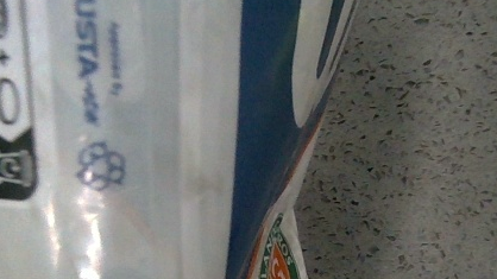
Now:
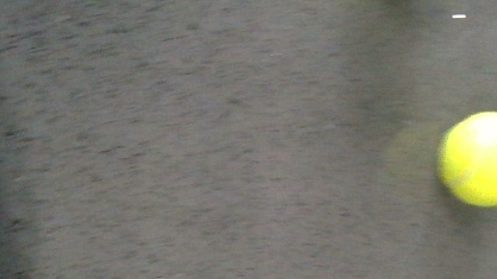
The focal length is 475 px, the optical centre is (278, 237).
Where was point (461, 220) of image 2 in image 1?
out of view
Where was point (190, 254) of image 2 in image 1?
[465, 264]
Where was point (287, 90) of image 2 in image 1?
out of view
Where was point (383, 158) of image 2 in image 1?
out of view
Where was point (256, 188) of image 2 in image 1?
out of view
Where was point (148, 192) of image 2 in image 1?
[419, 153]
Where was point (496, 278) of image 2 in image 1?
out of view
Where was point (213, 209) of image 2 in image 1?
out of view
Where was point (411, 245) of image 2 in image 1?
out of view
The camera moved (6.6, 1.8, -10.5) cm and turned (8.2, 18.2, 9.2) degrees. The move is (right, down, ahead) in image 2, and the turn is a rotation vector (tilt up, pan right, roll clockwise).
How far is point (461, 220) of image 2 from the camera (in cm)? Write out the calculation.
In image 1: out of view, so can't triangulate
Depth by eye ~ 39.3 cm
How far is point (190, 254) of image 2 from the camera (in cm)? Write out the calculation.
In image 1: (465, 264)
Lens distortion: small
With the camera's turn undone = (465, 264) rotated by (-8.2, -18.2, -9.2) degrees = (314, 312)
Shift in x = 314 - 190 = 124 px
Pixels from centre = 314 - 278 = 36 px
Depth = (focal length * move right - pixels from centre * move ahead) / shift = (475 * 6.6 - 36 * (-10.5)) / 124 = (3135 - (-378)) / 124 = 3513 / 124 = 28.3 cm
